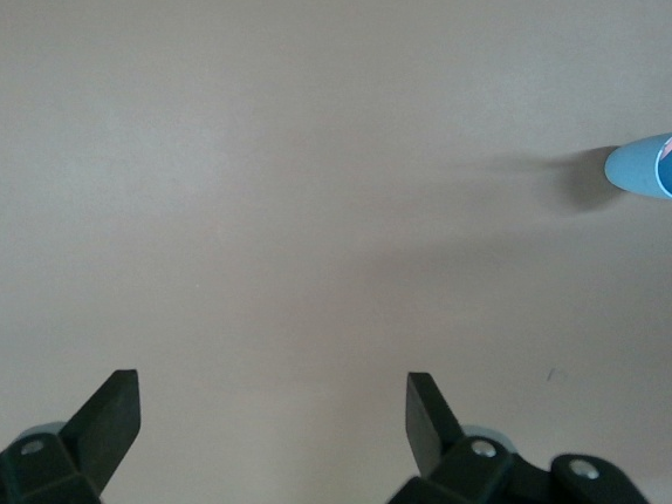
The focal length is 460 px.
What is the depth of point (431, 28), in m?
0.568
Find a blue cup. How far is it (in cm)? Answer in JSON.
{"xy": [639, 167], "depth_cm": 51.1}
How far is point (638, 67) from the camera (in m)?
0.570
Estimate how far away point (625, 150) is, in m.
0.551
